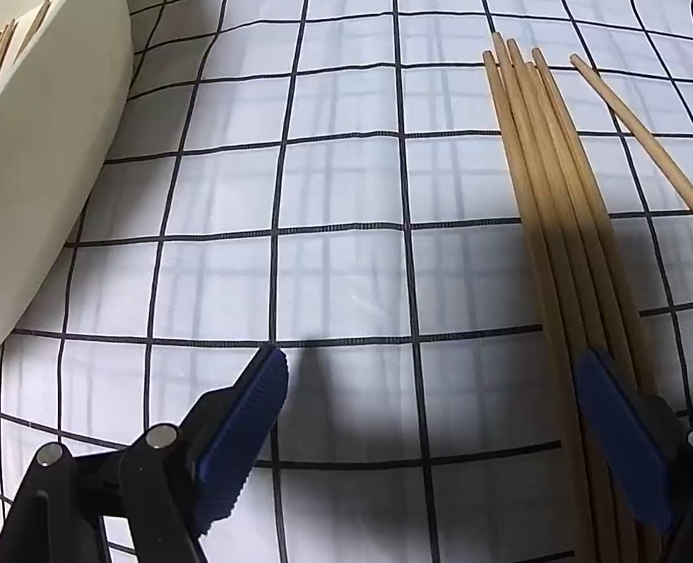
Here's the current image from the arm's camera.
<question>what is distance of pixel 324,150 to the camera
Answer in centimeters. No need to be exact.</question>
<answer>approx. 16 cm</answer>
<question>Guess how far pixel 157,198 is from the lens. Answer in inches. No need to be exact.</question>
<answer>approx. 6 in</answer>
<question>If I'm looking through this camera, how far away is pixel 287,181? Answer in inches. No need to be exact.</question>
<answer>approx. 6 in</answer>
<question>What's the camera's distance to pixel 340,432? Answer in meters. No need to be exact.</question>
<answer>approx. 0.13 m</answer>
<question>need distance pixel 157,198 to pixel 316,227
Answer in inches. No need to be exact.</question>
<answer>approx. 3 in</answer>
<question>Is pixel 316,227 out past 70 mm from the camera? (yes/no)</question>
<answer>yes</answer>
